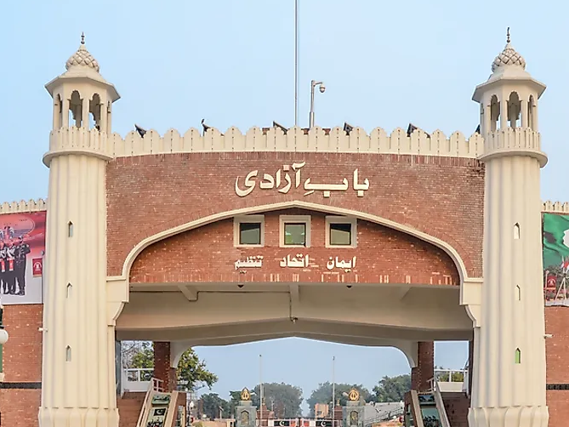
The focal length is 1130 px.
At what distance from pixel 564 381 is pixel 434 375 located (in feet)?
27.5

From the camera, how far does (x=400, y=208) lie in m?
27.4

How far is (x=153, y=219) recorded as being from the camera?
2760 cm

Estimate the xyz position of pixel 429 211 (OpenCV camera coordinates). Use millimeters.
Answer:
(3535, -52, 27505)

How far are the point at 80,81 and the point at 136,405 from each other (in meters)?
9.28

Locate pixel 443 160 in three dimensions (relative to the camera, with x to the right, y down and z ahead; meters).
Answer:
(3.94, -1.32, 27.83)

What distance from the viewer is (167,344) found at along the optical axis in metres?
37.0

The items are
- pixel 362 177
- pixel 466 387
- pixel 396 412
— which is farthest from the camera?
pixel 396 412

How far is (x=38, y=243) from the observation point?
2906 centimetres

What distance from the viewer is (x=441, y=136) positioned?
28025mm

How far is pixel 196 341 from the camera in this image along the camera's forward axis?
116ft

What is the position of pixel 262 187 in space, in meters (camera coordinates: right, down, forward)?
(-0.54, -0.63, 27.47)

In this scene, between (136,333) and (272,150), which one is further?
(136,333)

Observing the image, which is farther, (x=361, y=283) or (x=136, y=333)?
(x=136, y=333)

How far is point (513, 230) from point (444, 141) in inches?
111

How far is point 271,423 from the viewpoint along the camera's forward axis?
236 feet

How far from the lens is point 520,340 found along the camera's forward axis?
88.1ft

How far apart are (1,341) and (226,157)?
7.28 meters

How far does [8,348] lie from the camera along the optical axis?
29201 mm

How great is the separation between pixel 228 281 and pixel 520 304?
708 cm

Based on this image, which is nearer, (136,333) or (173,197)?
(173,197)

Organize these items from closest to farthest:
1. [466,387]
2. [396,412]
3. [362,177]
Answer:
[362,177], [466,387], [396,412]

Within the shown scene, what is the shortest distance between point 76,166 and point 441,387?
55.1 ft
